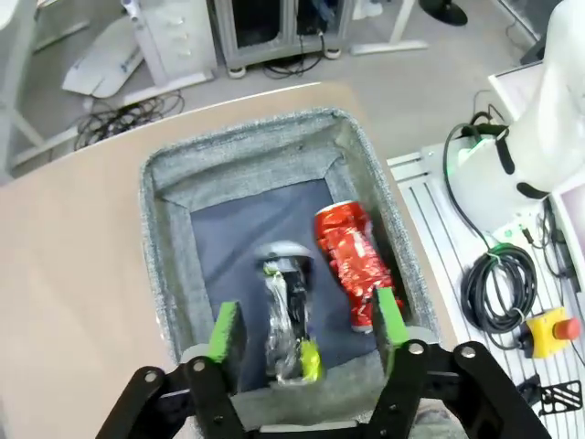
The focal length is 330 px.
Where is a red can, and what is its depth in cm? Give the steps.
Location: (352, 265)
Opposite edges: (334, 274), (380, 256)
Span in the image = sqrt((380 - 334)**2 + (274 - 256)**2) = 49 px
Real span ~ 4.8 cm
Distance from the camera = focal length * real span / span in the image = 330 * 4.8 / 49 = 32.3 cm
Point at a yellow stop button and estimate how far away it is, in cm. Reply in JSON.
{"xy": [547, 332], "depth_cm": 41.3}
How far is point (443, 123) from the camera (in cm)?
141.1
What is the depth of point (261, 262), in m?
0.346
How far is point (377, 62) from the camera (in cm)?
151.2
